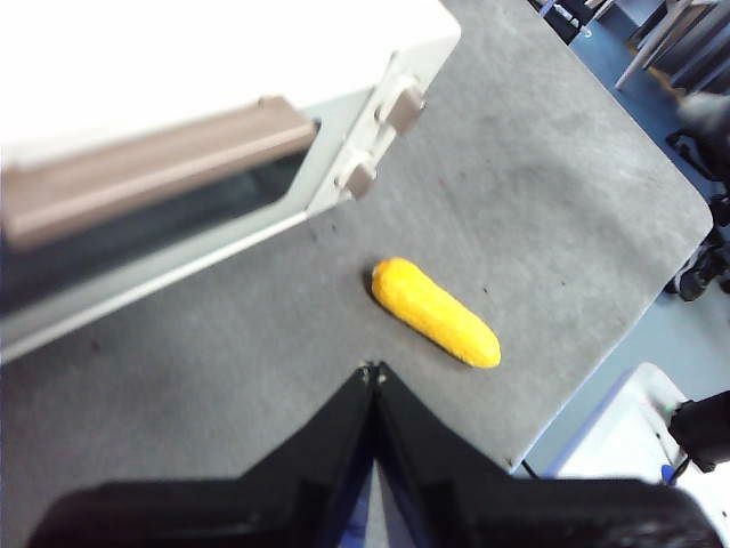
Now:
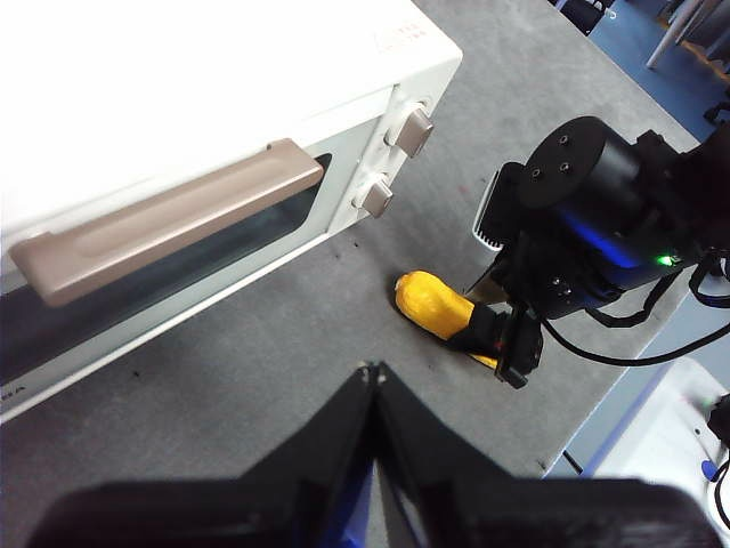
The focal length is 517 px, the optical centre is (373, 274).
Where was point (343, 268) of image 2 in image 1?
[320, 251]
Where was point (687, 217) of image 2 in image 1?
moved
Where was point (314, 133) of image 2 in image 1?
[305, 94]
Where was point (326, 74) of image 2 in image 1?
[324, 35]
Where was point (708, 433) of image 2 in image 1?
[669, 438]
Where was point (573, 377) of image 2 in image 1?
[542, 375]
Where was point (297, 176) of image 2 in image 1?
[286, 131]
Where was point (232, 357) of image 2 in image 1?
[198, 335]
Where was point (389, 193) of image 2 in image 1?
[373, 175]
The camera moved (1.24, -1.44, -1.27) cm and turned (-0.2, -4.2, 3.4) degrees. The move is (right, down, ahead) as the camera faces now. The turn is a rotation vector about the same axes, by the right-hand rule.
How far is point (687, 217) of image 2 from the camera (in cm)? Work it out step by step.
In image 1: it moved, so can't triangulate
Depth ≈ 28.0 cm
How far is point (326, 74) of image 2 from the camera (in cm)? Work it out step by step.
In image 1: (324, 35)
Lens distortion: small
Without the rotation = (324, 35) rotated by (0.2, 4.2, -3.4) degrees = (348, 36)
Disparity in y = 36 - 74 = -38 px
Pixels from centre = 36 - 274 = -238 px
Depth = (focal length * move down - pixels from centre * move ahead) / disparity = (517 * (-1.44) - (-238) * (-1.27)) / (-38) = (-744.48 - 302.26) / (-38) = -1046.74 / (-38) = 27.5 cm
